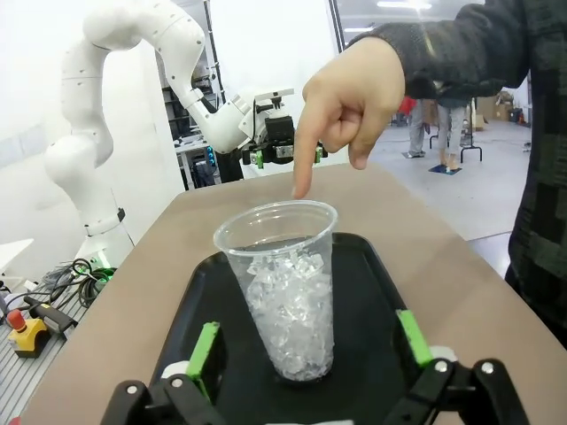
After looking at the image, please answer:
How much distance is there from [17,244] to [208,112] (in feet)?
2.869

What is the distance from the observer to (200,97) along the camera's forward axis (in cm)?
67.1

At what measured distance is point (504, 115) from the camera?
586.2 centimetres

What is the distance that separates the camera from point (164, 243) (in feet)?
1.958

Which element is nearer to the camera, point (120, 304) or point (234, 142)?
point (120, 304)

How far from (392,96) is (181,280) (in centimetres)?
39.0

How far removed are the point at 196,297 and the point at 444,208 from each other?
2.740 m

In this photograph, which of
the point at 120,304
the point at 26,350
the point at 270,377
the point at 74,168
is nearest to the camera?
the point at 270,377

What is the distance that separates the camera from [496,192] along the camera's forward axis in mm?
2783

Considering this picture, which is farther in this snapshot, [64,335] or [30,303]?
[30,303]

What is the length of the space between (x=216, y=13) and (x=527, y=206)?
7.594 ft

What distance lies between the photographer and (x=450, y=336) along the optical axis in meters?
0.278

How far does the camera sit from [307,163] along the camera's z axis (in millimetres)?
262

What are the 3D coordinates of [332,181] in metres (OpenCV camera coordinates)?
(0.120, -0.104, 0.774)

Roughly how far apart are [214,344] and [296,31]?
2.393 metres

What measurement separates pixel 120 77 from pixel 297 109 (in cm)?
128.1

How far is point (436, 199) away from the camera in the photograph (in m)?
2.834

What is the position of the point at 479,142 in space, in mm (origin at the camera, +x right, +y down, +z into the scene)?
(3358, -1373, 4609)

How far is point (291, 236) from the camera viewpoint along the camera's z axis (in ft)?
0.827

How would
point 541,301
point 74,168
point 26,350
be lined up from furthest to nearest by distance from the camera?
1. point 74,168
2. point 26,350
3. point 541,301

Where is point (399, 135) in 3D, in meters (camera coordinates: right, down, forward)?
(2.273, -1.738, 5.825)

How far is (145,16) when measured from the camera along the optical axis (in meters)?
0.539

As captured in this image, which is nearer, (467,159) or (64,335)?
(64,335)
